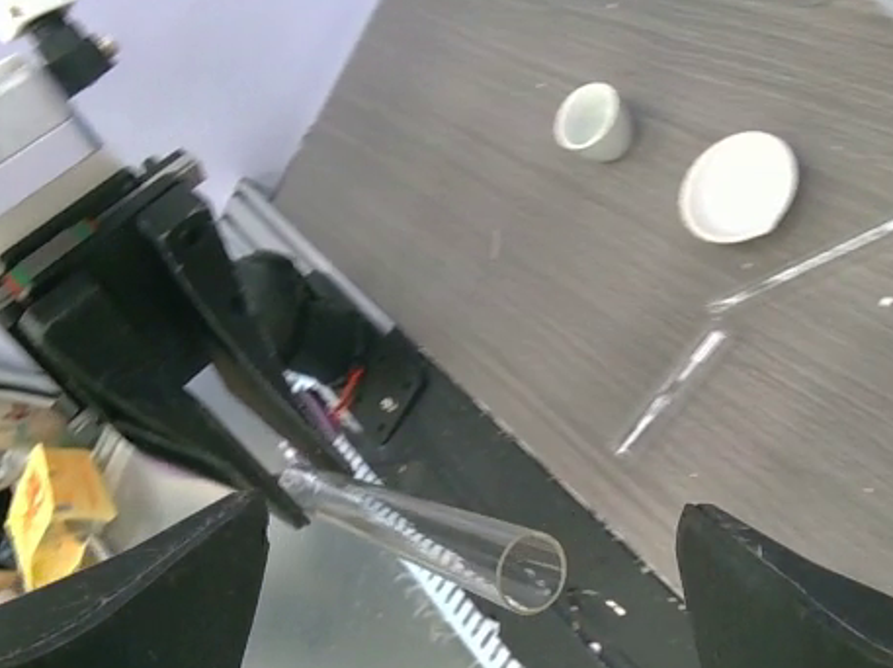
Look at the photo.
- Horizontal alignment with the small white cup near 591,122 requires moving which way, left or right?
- right
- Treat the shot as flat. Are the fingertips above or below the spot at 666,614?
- above
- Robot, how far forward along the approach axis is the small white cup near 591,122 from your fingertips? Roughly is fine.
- about 39 centimetres
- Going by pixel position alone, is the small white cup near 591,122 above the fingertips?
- yes
